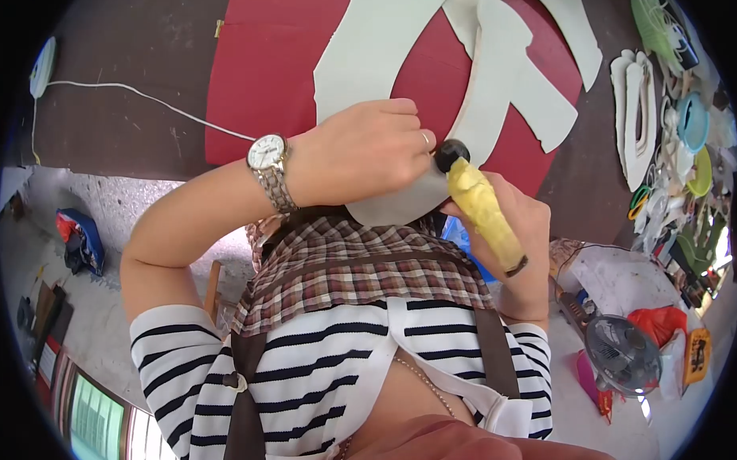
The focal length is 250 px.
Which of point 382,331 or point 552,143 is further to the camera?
point 552,143

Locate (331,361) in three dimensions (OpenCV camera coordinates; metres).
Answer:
(-0.025, 0.090, 0.149)

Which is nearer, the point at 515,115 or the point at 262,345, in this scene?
the point at 262,345

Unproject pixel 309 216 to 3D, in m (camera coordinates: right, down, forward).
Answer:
(-0.075, -0.017, 0.306)

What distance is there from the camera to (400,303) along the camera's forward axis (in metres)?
0.203

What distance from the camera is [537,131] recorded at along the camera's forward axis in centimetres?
22.1

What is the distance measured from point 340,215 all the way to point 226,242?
1059mm

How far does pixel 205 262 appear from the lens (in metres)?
1.128

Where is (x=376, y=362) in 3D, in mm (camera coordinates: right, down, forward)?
(6, 104, 173)

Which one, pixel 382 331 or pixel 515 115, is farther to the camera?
pixel 515 115

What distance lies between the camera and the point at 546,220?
18.2 cm

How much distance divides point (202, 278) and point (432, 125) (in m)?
1.442

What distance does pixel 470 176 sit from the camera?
163 mm

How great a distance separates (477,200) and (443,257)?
8.5cm

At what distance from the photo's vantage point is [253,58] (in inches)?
6.66

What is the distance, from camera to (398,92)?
0.192m

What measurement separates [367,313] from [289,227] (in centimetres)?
20.0

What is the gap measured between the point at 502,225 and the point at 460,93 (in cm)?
13.9

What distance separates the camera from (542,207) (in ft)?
0.576

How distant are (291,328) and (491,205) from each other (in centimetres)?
16.9

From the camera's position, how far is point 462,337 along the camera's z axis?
191 mm
